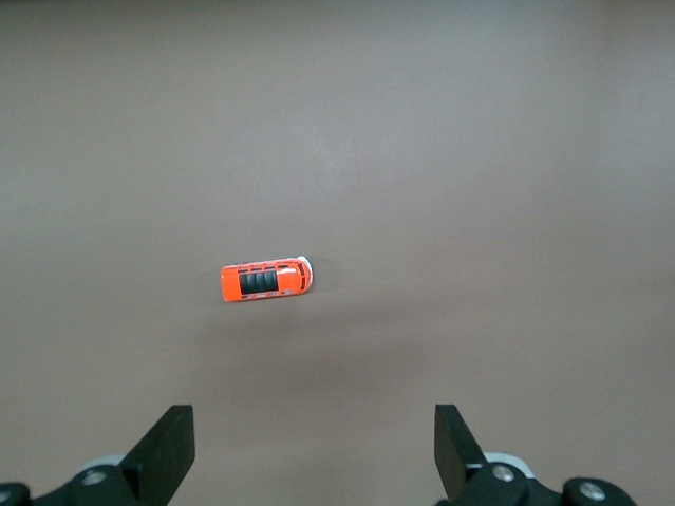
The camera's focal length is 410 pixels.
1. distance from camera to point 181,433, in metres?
Depth: 0.139 metres.
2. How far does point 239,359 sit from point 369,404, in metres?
They're about 0.207 metres apart.
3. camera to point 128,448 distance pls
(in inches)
It's 24.5 inches away.
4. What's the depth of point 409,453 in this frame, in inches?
It's 24.6 inches away.
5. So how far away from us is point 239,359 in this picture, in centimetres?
The depth is 61.1 centimetres.
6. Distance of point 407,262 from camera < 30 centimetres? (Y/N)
N.
